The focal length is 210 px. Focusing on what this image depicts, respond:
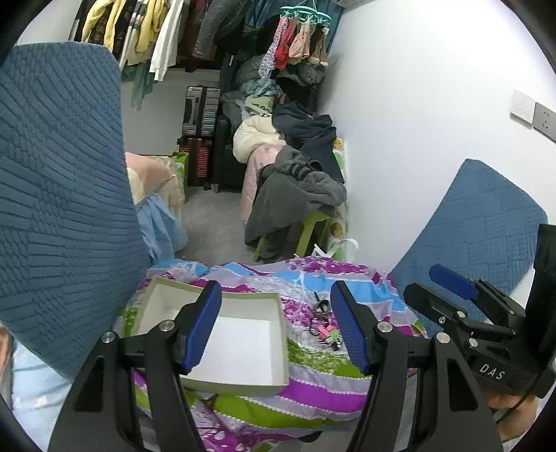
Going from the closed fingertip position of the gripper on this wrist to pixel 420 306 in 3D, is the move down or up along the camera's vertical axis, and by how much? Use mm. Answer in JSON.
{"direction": "down", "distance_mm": 18}

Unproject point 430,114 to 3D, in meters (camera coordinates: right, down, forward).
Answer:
(0.548, -0.406, 0.527)

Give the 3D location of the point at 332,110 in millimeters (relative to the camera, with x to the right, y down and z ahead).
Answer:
(384, -810, 1254)

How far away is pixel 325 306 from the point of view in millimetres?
493

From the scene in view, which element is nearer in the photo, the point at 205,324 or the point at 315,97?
the point at 205,324

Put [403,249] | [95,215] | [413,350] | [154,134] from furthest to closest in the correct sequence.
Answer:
1. [154,134]
2. [403,249]
3. [95,215]
4. [413,350]

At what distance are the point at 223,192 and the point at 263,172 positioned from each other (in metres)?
0.79

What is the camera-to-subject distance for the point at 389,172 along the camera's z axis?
76.8 cm

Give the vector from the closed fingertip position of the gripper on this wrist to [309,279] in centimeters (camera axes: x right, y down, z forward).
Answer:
(9.3, 10.0, 42.9)

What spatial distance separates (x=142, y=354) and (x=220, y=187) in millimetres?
1725

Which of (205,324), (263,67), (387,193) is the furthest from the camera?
(263,67)

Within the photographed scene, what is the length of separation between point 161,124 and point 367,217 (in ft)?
6.77

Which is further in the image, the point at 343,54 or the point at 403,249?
the point at 343,54

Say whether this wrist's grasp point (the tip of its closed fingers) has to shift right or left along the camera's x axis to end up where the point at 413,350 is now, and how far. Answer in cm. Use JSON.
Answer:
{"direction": "right", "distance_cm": 5.7}

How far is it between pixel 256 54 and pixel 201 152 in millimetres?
889

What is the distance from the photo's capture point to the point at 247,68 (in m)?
1.28

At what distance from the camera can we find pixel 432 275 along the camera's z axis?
6.65 inches

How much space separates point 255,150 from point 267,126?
6.66 inches

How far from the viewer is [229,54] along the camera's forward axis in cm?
103.9

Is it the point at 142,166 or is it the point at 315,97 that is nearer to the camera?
the point at 142,166

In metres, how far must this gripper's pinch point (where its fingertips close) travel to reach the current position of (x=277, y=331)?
0.27

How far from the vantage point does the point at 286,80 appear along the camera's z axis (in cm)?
130.6

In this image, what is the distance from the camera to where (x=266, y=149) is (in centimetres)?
111.3

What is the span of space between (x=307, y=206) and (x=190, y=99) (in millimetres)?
1195

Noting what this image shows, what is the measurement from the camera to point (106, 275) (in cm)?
25.9

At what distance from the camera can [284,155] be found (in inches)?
37.07

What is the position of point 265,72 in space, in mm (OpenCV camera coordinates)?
(-55, -889, 976)
